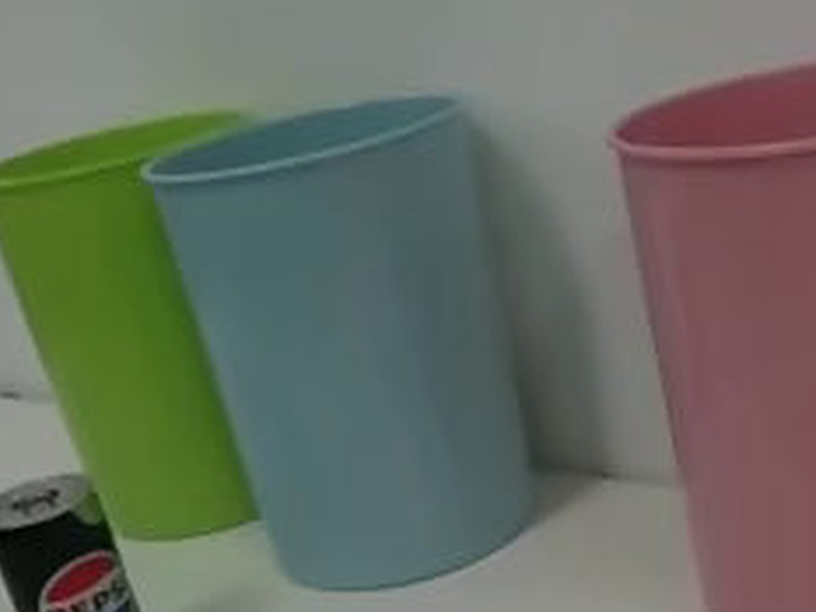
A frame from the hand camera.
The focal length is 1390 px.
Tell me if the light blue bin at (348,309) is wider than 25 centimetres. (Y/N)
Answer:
N
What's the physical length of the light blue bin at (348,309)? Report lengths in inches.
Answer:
Best guess, 10 inches.
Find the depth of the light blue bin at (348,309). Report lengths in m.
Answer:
It's roughly 0.62 metres from the lens.
